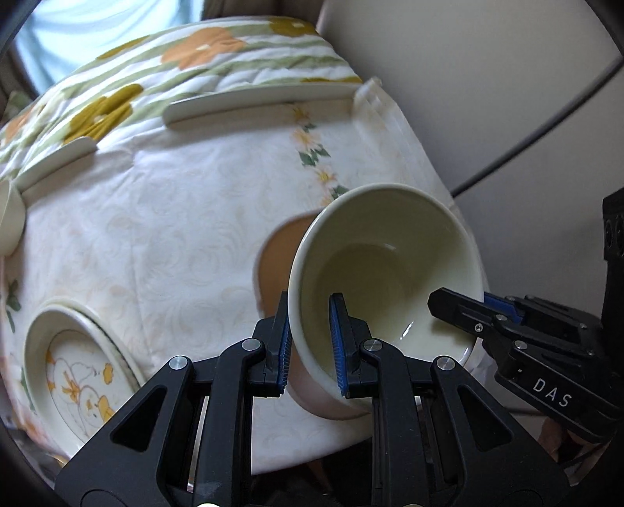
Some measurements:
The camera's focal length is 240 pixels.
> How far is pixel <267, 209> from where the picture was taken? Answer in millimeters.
221 millimeters
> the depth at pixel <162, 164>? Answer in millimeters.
211 millimeters
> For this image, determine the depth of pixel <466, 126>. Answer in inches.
18.0 inches
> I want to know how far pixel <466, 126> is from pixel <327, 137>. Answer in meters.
0.440 meters
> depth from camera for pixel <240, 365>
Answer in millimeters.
65 millimeters
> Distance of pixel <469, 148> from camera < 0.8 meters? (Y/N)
Y
